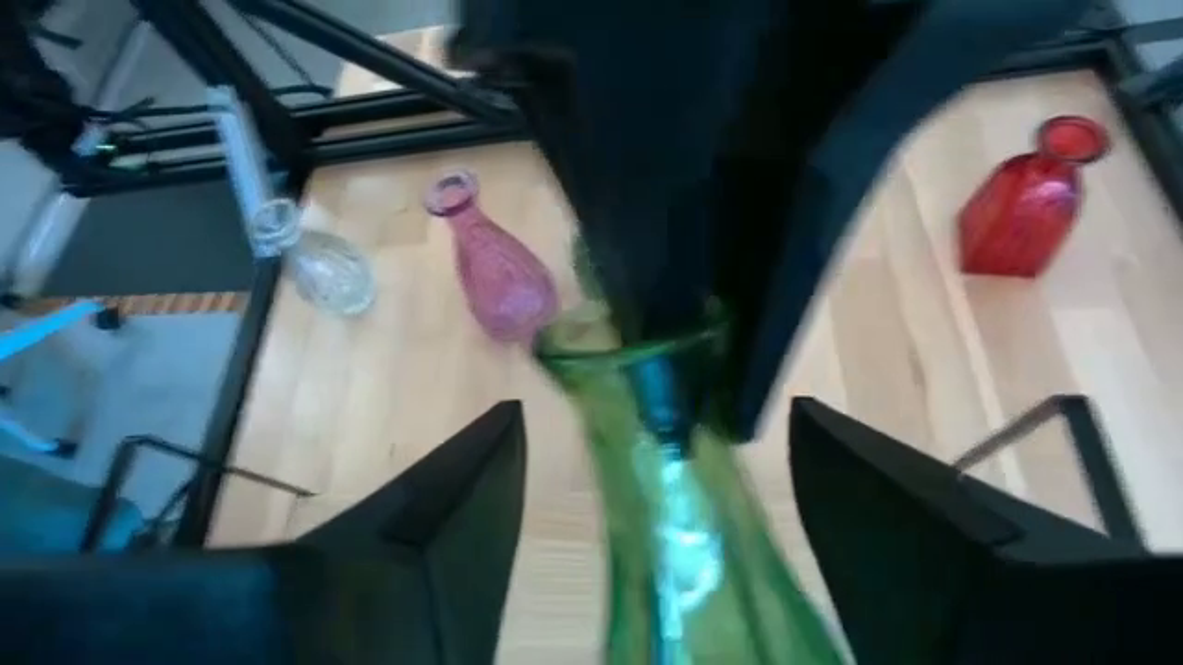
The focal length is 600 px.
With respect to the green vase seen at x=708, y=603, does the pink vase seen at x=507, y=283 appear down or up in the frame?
up
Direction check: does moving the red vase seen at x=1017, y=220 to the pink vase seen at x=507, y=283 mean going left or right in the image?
left
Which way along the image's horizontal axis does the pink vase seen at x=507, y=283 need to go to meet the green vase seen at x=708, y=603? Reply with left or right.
right
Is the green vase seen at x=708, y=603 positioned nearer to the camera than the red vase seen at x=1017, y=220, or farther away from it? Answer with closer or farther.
closer
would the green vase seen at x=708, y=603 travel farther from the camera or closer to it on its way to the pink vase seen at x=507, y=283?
farther
